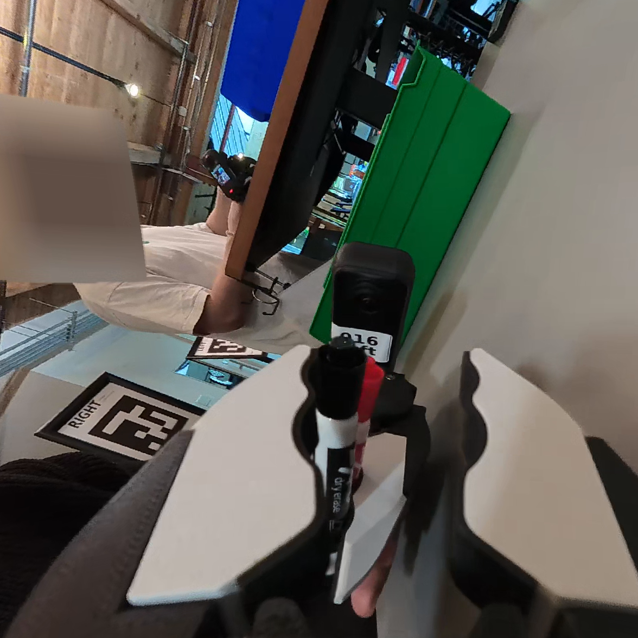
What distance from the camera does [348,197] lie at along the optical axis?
522.7 centimetres

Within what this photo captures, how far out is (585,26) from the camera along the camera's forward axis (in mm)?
315

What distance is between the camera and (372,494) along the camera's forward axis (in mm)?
195

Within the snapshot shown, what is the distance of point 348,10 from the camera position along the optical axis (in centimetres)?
76.2

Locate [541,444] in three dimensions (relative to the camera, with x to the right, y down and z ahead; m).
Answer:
(0.047, 0.026, 0.082)

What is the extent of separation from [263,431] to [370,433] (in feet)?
0.517

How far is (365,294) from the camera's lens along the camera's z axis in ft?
0.807

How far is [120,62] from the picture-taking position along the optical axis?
513.8 centimetres

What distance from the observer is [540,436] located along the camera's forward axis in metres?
0.084

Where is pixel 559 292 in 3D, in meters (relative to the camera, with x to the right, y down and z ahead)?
(0.122, -0.012, 0.205)

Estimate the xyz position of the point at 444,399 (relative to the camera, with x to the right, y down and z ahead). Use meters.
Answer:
(0.094, 0.060, 0.302)

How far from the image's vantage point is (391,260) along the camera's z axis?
0.782ft

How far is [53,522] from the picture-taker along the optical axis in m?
0.372
